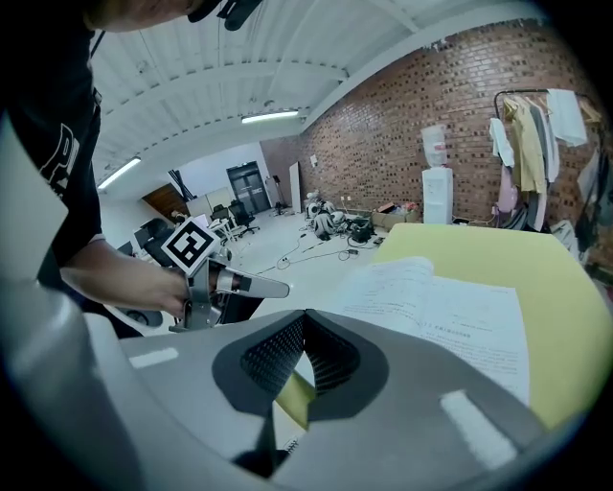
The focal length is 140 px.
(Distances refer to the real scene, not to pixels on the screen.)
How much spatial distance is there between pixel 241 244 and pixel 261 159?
4.67 m

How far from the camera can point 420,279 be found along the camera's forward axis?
202 millimetres

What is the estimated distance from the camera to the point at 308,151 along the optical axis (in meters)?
3.81

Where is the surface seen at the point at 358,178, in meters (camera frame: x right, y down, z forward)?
(1.081, -1.264, 2.704)

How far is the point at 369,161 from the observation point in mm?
2302

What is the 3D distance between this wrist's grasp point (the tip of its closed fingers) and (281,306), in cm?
132.0

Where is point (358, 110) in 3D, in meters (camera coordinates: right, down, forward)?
(0.930, -2.274, 1.932)

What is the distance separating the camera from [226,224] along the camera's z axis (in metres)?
2.34

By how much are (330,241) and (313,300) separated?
1.22 metres

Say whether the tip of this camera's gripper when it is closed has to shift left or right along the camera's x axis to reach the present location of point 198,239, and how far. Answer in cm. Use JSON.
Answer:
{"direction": "left", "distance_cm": 13.8}

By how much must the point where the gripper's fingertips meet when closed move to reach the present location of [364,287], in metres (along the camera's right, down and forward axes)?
(0.112, 0.028, 0.134)

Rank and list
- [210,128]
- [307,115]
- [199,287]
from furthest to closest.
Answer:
1. [307,115]
2. [210,128]
3. [199,287]

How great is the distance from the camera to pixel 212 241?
0.576ft

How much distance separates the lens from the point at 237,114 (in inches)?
92.94

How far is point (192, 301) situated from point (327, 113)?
3.82 m

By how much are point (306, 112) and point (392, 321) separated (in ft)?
14.71

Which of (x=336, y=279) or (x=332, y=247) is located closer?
(x=336, y=279)

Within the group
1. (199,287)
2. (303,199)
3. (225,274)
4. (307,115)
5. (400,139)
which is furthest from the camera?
(303,199)

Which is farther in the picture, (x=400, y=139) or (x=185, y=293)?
(x=400, y=139)

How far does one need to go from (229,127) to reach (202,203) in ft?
11.40

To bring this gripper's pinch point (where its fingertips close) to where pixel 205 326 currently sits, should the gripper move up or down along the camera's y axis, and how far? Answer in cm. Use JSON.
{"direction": "down", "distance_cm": 6.0}

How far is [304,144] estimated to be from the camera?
385.5 cm

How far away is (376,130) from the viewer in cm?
187.2

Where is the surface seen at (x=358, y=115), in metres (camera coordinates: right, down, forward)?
(0.939, -2.212, 1.991)

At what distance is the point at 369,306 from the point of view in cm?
19.0

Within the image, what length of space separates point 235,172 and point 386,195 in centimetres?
619.1

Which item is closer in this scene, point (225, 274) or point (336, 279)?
point (225, 274)
